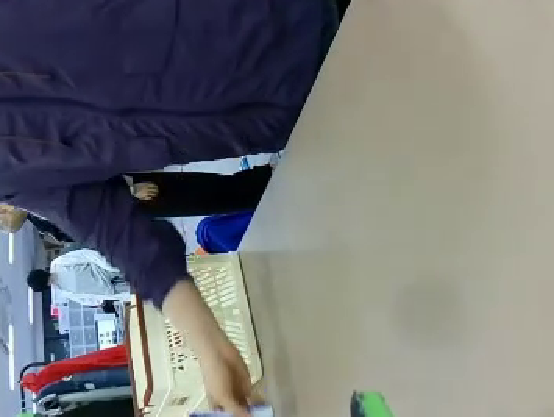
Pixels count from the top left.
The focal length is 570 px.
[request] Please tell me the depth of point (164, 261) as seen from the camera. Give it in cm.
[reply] 80.4 centimeters
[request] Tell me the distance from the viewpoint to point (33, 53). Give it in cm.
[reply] 60.1 centimeters
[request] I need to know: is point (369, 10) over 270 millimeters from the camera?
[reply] yes
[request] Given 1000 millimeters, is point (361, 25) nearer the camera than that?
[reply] yes
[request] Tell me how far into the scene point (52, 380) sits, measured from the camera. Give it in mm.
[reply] 2211 millimeters
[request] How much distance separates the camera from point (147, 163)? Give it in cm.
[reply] 74.5 centimeters
